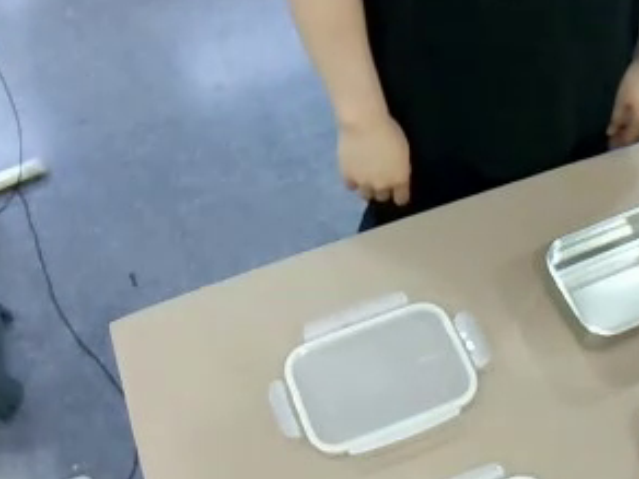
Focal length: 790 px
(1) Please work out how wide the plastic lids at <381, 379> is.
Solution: Around 7.8 inches.
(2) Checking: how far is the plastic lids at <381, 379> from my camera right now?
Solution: Around 32.7 inches.
